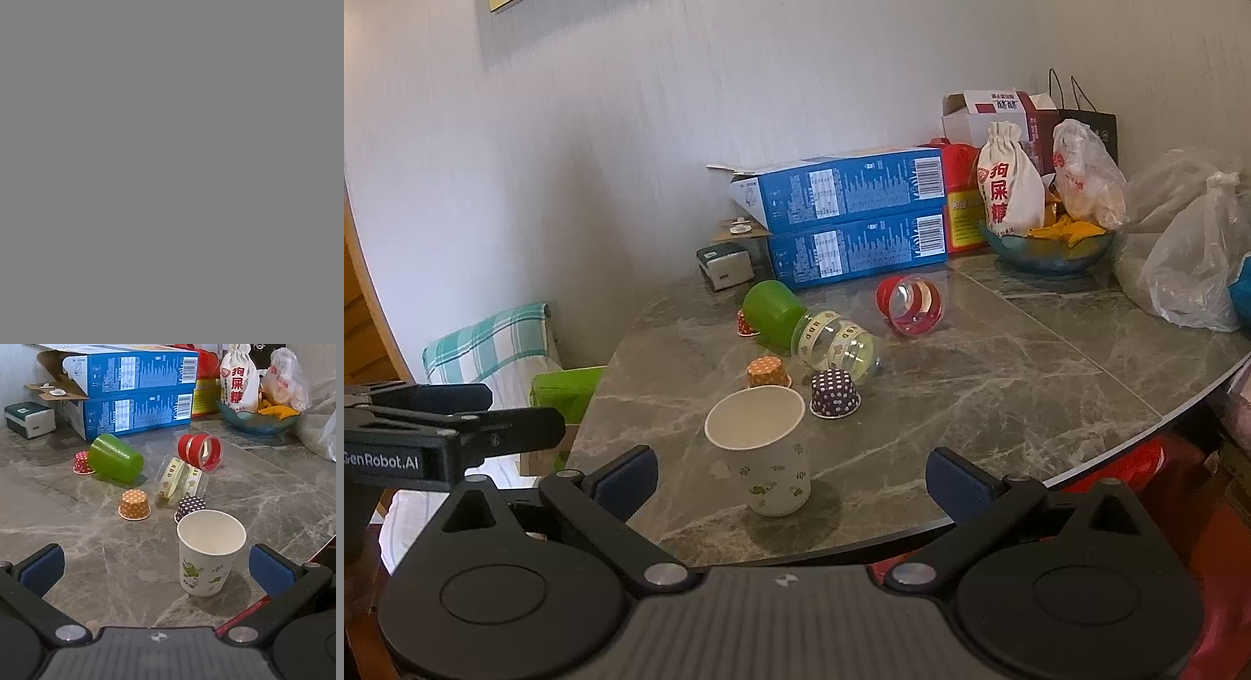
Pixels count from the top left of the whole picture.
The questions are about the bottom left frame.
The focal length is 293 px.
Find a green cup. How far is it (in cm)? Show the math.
Location: (114, 457)
Opposite edges: (91, 445), (138, 477)
Size in pixels = sqrt((138 - 91)^2 + (477 - 445)^2) = 57 px
Real size ≈ 10.1 cm
Depth = focal length * real size / size in pixels = 293 * 10.1 / 57 = 51.9 cm
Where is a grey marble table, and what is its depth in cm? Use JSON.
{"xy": [62, 515], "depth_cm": 43.3}
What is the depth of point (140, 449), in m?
0.650
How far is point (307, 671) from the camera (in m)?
0.042
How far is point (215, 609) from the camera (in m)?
0.297
